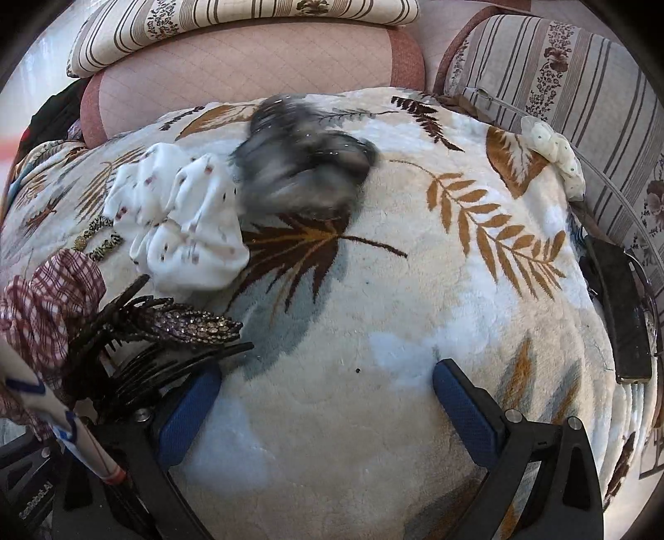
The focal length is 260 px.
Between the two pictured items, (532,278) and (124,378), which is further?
(532,278)

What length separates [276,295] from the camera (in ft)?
0.43

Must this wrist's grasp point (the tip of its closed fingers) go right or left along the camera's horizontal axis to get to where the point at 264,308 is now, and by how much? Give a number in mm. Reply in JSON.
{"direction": "left", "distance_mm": 33}

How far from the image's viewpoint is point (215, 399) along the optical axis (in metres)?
0.10

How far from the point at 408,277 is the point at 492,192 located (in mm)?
166

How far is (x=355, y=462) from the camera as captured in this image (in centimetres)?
8.2

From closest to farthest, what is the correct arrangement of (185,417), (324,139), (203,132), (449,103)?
1. (185,417)
2. (324,139)
3. (203,132)
4. (449,103)

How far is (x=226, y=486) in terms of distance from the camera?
7.2 centimetres

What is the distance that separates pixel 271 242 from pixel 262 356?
72mm

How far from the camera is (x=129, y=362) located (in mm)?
89

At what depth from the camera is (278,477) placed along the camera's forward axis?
0.08 metres

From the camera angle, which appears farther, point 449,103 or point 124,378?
point 449,103

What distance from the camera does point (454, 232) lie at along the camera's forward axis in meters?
0.16

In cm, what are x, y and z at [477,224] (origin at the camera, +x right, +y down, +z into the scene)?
(11.7, -4.9, 17.0)

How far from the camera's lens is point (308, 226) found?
0.16 meters

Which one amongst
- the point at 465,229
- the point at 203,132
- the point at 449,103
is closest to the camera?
the point at 465,229

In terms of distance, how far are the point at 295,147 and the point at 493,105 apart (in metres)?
0.44

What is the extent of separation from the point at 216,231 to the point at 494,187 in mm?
261

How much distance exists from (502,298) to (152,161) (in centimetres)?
21.5

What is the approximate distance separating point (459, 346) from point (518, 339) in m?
0.04

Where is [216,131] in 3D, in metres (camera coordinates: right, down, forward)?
(-0.132, -0.184, 0.241)

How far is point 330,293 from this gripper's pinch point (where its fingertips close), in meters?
0.03

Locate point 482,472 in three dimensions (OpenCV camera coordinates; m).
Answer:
(0.068, 0.082, 0.073)

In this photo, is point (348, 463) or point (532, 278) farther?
point (532, 278)

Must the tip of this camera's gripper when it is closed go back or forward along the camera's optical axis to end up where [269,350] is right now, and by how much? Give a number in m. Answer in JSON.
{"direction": "back", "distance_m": 0.018}

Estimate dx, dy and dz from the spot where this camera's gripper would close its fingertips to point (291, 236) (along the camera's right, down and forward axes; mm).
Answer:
(-24, -68, 26)

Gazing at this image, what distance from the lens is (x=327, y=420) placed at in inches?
3.66
